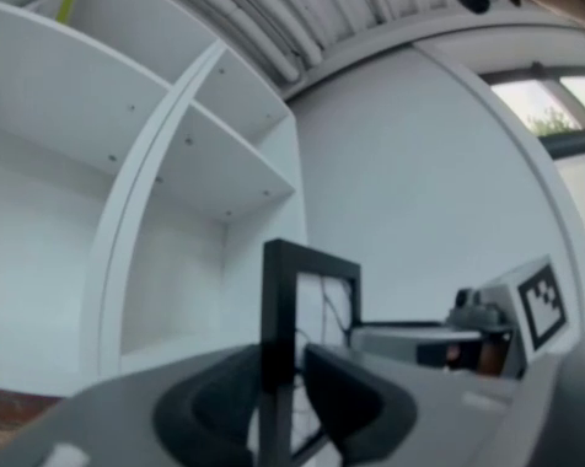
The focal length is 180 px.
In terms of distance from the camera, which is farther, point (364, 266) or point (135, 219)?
point (364, 266)

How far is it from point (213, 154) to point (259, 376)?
0.302 metres

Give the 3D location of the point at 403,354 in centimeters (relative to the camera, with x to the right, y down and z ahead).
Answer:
(8.3, 8.6, 10.8)

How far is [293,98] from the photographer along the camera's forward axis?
51.21 inches

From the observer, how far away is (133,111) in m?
0.181

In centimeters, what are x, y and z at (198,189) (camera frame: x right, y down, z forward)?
(-18.3, -8.9, 33.8)

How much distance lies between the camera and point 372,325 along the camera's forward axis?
0.530ft

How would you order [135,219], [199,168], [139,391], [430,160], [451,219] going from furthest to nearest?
[430,160]
[451,219]
[199,168]
[135,219]
[139,391]

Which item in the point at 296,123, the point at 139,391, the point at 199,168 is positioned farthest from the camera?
the point at 296,123

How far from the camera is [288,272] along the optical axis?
0.110 m

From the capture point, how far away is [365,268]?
1.986 ft

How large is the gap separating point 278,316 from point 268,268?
0.029 metres

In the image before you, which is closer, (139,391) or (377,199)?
(139,391)

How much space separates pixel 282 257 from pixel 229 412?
89 millimetres

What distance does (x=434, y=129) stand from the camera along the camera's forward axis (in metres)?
0.632

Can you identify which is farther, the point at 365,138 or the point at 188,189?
the point at 365,138

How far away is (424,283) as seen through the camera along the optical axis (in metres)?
0.489

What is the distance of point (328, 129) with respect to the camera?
0.951 metres

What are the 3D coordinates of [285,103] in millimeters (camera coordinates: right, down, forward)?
(-42, -1028, 1328)

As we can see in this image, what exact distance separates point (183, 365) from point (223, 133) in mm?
282

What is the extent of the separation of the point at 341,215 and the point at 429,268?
0.370 metres

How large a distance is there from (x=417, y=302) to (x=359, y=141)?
0.716m

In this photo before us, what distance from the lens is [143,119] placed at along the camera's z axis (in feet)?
0.645
